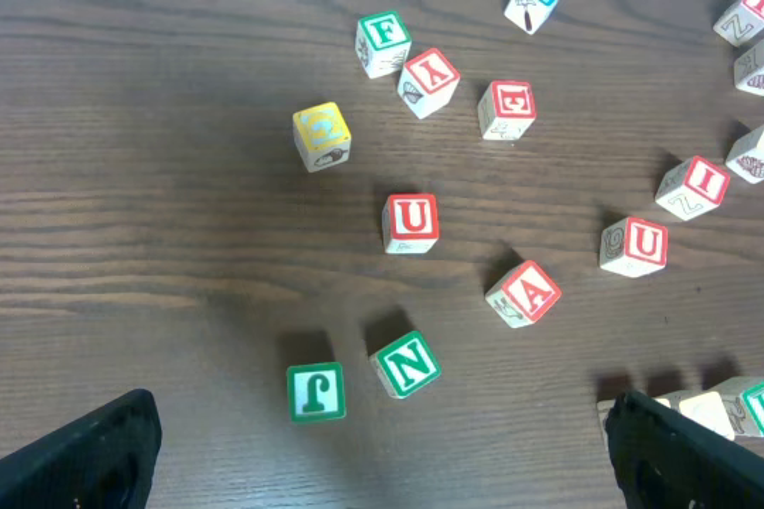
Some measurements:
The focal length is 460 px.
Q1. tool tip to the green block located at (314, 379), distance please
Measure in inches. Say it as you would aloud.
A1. Six inches

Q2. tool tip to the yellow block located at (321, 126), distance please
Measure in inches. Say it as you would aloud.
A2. Nine inches

